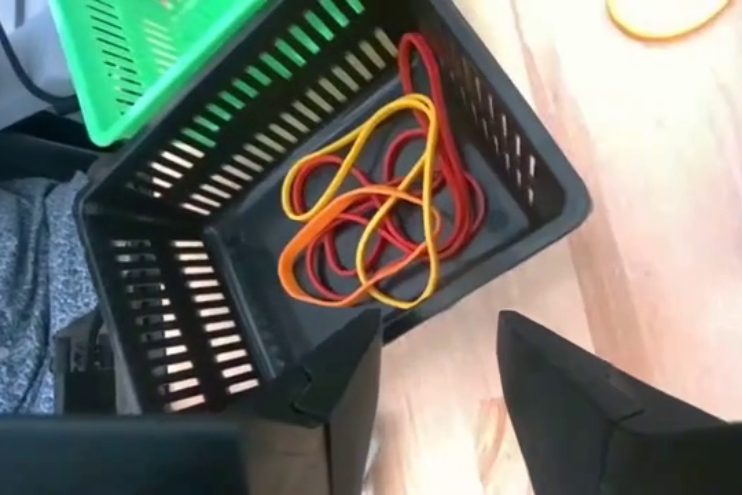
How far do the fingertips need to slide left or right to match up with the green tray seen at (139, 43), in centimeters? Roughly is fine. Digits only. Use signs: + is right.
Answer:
-14
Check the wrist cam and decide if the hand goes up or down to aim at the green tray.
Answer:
up
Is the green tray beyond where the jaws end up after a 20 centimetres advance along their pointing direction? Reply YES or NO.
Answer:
NO.
